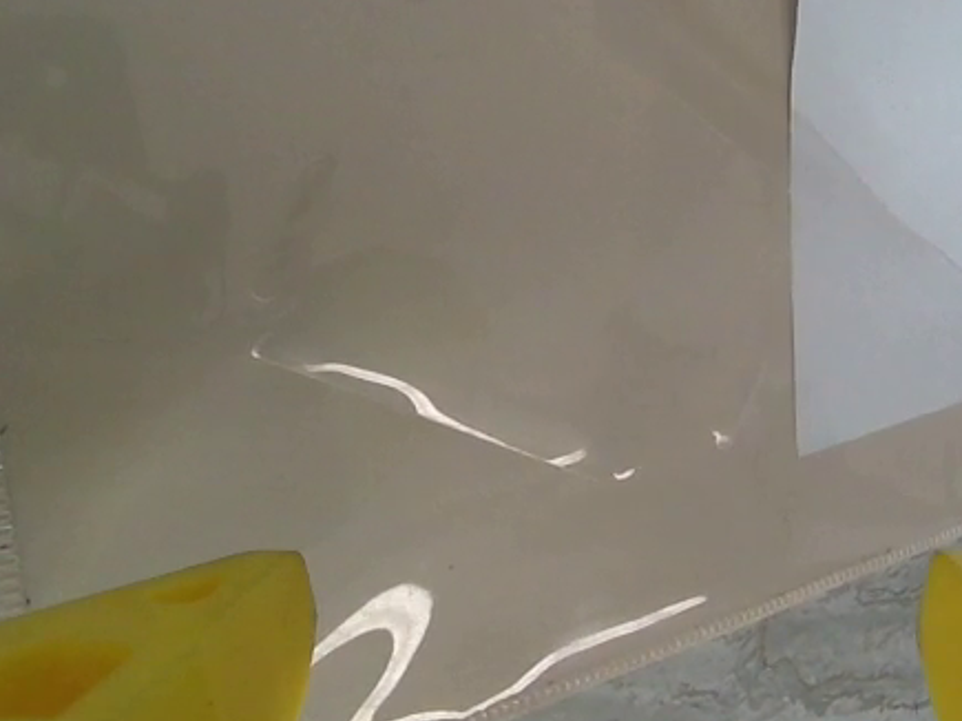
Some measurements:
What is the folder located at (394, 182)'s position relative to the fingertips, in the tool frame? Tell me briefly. Roughly 3.3cm left, 2.8cm up and 5.3cm forward.
